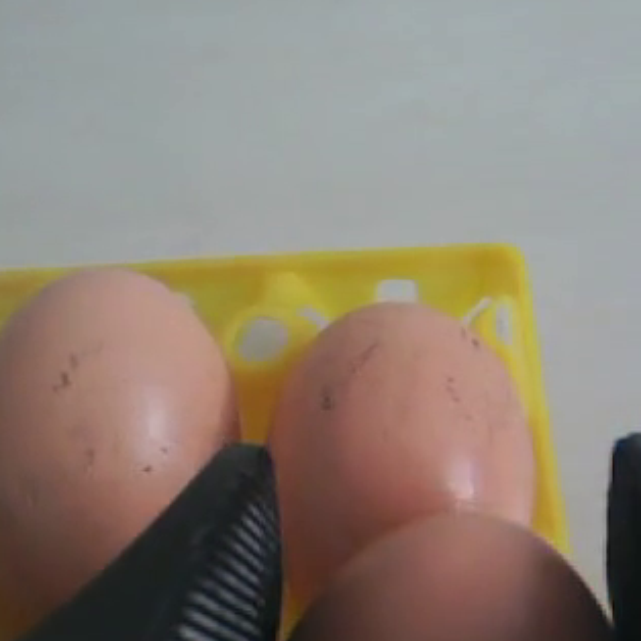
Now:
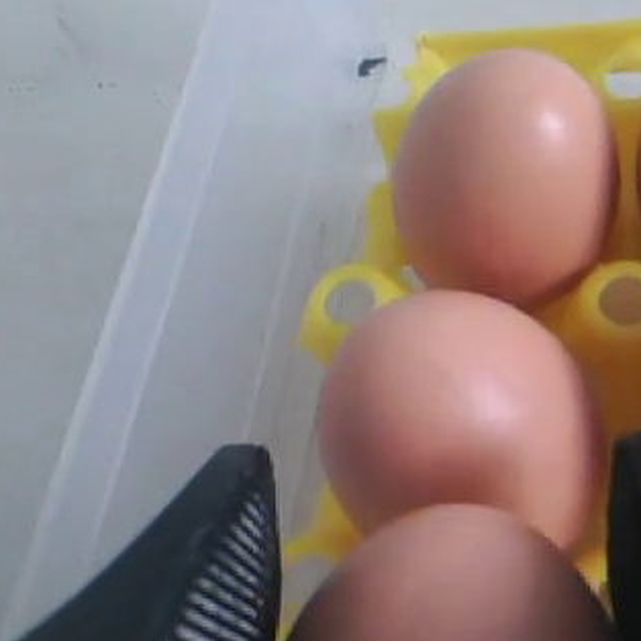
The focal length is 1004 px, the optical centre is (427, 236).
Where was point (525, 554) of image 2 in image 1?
moved
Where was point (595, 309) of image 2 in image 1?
out of view
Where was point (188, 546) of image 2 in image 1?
on the gripper
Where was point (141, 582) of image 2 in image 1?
on the gripper
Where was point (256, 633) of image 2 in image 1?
on the gripper
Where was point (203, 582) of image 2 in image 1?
on the gripper
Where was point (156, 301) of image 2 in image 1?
out of view
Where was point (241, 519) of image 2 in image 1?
on the gripper
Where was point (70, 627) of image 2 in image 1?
on the gripper
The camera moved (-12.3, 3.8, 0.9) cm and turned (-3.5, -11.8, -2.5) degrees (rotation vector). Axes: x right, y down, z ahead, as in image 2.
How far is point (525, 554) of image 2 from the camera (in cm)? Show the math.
Match in image 1: it moved, so can't triangulate
Depth ≈ 10.0 cm
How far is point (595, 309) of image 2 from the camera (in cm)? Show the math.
Match in image 1: out of view, so can't triangulate
Depth ≈ 16.6 cm
